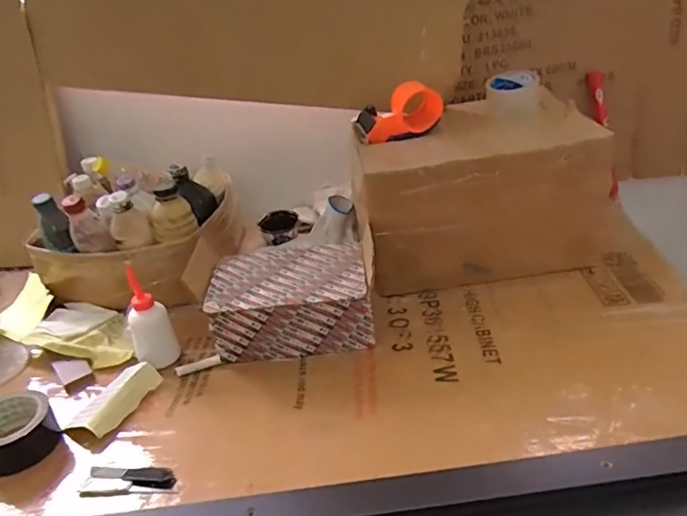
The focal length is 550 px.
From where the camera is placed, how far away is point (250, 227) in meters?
1.054

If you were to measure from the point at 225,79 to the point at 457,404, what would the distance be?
3.147 feet

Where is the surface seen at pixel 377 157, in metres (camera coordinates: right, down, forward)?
(0.051, -0.151, 0.822)

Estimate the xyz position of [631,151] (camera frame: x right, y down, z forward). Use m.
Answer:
(0.550, -0.204, 1.048)

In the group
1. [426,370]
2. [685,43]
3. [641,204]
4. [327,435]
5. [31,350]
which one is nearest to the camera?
[327,435]

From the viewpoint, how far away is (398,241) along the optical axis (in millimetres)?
829

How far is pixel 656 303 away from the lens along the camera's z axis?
2.606 ft

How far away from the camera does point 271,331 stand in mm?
748

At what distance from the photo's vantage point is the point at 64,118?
926 mm

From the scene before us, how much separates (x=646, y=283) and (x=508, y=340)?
0.828 feet

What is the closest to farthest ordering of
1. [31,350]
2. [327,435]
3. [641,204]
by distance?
[327,435], [31,350], [641,204]

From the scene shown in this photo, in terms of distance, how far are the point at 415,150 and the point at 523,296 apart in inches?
11.09

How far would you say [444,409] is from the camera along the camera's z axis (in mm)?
676

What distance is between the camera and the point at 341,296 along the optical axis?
0.726 meters

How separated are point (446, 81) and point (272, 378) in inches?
23.07

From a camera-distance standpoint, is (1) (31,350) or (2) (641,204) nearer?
(1) (31,350)

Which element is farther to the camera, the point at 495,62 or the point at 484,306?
the point at 495,62

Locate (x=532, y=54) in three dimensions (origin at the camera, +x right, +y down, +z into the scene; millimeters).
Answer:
(334, -359, 968)

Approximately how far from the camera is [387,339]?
31.18 inches

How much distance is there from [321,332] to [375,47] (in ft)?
3.245

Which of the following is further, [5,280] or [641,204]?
[641,204]

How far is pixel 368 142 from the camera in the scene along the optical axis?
88.3cm

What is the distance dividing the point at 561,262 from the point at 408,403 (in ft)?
1.236
